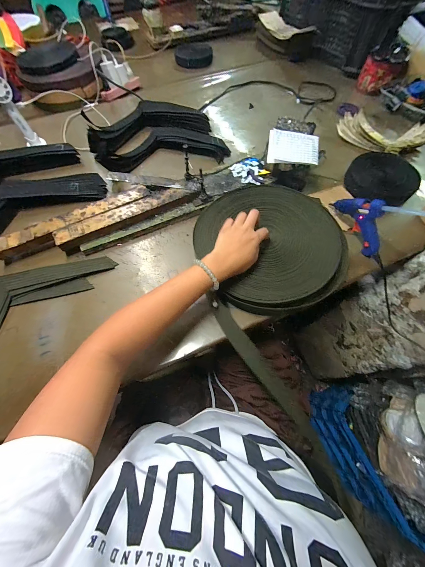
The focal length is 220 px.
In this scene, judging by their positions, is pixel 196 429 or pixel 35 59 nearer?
pixel 196 429

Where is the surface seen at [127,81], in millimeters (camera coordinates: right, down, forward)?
(-292, -690, 758)

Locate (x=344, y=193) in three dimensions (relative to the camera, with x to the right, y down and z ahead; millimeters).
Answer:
(318, -216, 533)

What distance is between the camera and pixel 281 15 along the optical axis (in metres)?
0.893

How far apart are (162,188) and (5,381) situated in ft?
1.532

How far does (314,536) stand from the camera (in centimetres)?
18.6

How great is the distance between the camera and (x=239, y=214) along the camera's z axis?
400mm

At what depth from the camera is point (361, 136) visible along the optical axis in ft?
2.019

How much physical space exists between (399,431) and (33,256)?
0.929 m

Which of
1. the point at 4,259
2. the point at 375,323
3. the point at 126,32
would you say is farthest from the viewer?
the point at 126,32

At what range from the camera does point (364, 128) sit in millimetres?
615

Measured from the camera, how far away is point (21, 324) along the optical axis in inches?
15.97

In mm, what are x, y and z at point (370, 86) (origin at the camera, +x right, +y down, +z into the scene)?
(515, -644, 723)

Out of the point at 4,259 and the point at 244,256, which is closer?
the point at 244,256

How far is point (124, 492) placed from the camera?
18.6 cm

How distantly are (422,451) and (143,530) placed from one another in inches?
26.40

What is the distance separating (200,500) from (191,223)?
17.59 inches

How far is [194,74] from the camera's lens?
34.20 inches

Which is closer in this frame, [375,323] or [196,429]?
[196,429]

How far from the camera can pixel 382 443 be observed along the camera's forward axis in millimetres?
592

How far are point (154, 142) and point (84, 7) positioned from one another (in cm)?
170.8

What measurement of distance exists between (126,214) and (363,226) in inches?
18.85

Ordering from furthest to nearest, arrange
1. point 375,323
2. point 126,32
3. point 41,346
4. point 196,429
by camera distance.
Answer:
point 126,32, point 375,323, point 41,346, point 196,429
